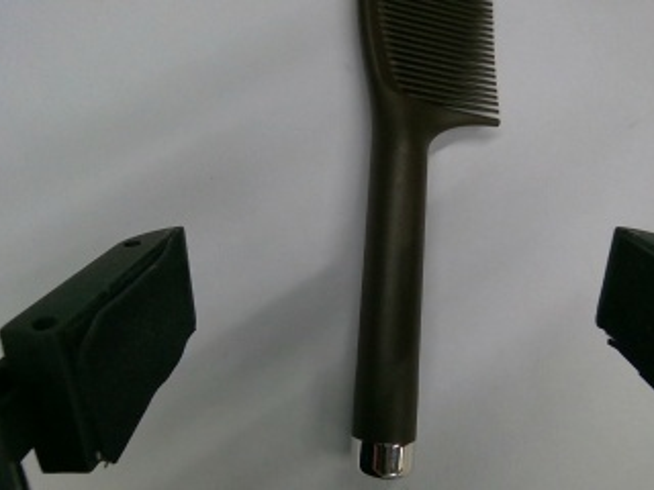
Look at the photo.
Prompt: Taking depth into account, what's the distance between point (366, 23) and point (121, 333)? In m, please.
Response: About 0.126 m.

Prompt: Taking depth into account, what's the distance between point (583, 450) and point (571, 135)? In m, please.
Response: About 0.114 m.

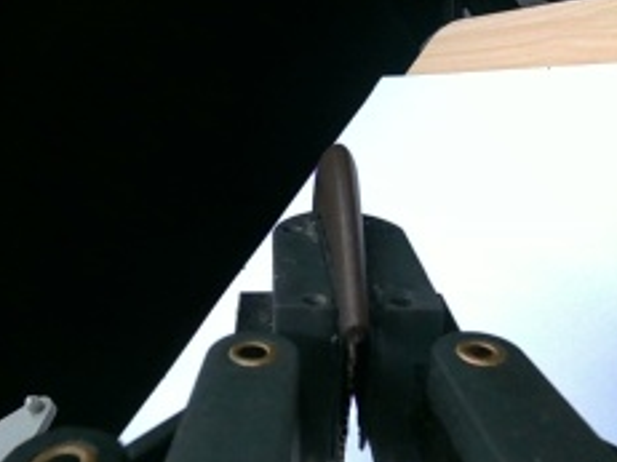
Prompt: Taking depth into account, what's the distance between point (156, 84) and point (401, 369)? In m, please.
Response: About 1.174 m.

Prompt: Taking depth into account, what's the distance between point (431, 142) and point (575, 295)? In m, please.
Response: About 0.200 m.

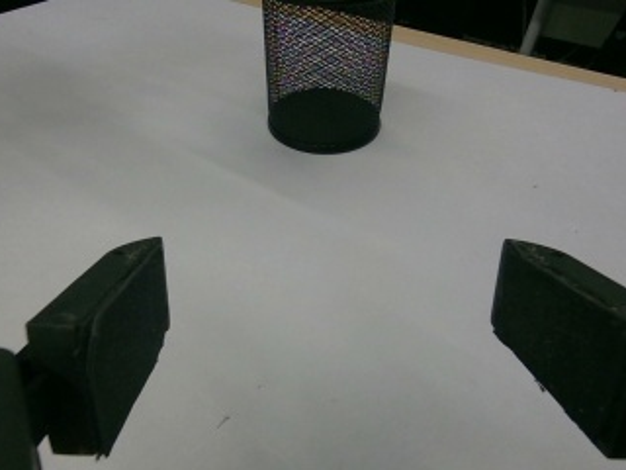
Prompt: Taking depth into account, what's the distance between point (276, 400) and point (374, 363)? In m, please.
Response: About 0.045 m.

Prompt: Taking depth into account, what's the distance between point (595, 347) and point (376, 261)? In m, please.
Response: About 0.155 m.

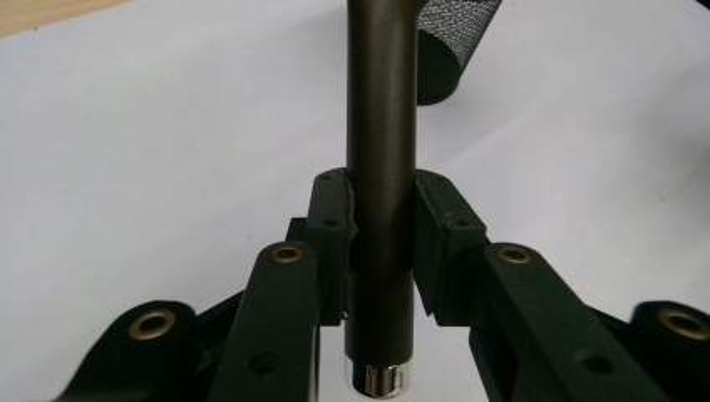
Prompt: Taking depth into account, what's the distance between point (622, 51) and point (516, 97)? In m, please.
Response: About 0.149 m.

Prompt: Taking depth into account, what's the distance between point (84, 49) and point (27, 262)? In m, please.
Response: About 0.163 m.

